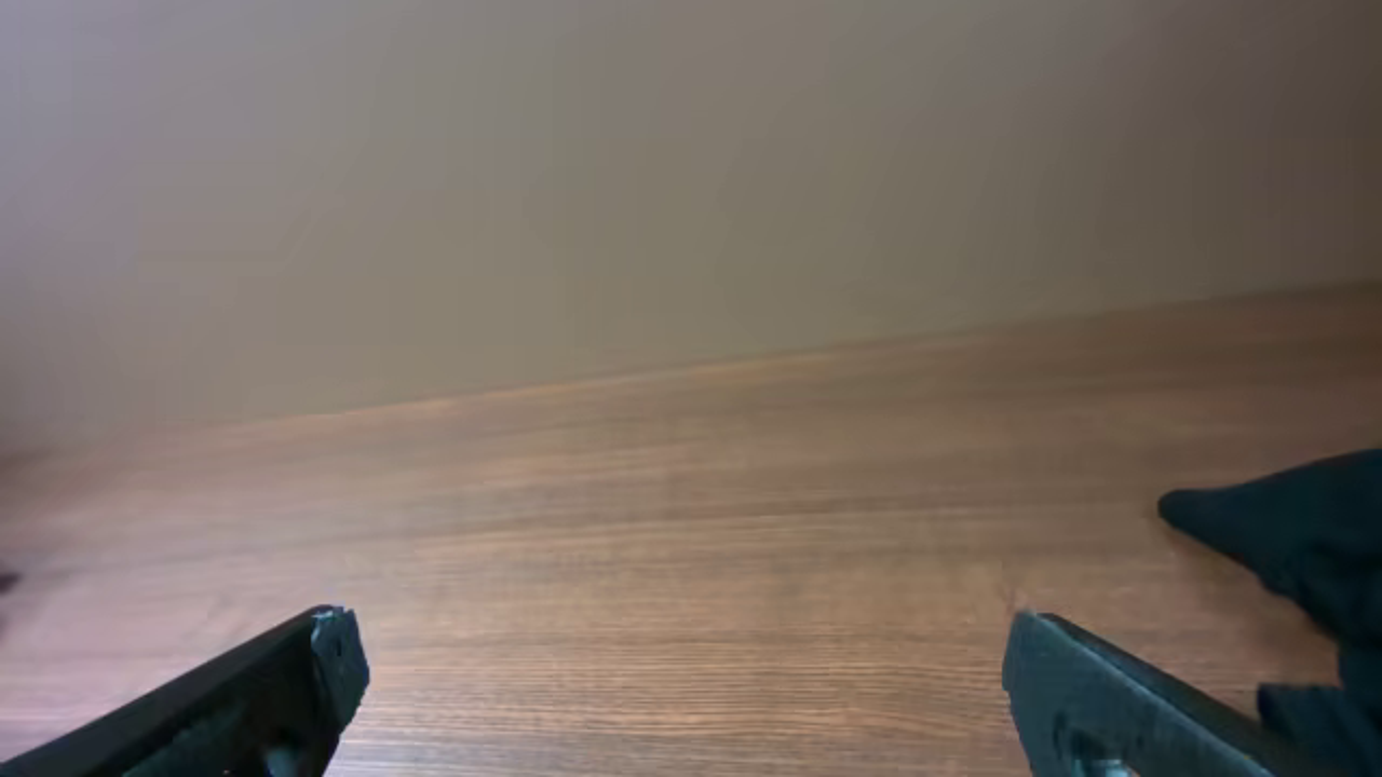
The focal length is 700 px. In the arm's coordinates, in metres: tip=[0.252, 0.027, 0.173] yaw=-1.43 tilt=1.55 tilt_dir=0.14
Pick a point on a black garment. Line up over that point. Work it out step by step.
Black garment: at (1292, 521)
Going straight down, the gripper lands: below the image
Error right in the image ≈ 0.247 m
Error up in the image ≈ 0.190 m
Image right, in the arm's axes = (cos(yaw), sin(yaw)) = (cos(-1.43), sin(-1.43)) = (0.140, -0.990)
Image up, in the arm's axes = (-sin(yaw), cos(yaw)) = (0.990, 0.140)
Move = error right * image right + error up * image up = 0.247 * (0.140, -0.990) + 0.190 * (0.990, 0.140) = (0.223, -0.218) m
Target = tip + move = (0.252, 0.027) + (0.223, -0.218) = (0.475, -0.191) m
Distance to move = sqrt(0.223^2 + (-0.218)^2) = 0.312 m
Already lined up (within 0.02 m)? 0.312 >= 0.02, so no
